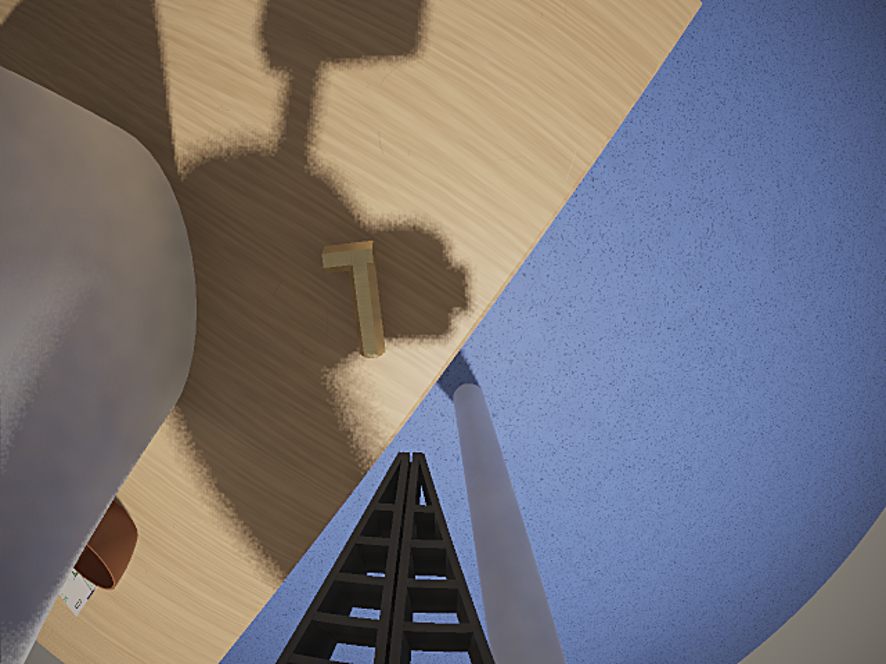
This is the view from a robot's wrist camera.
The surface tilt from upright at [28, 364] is 8°.
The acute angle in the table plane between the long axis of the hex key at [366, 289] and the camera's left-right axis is 85°.
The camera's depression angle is 74°.
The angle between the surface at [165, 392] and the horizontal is 80°.
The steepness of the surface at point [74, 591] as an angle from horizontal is 90°.
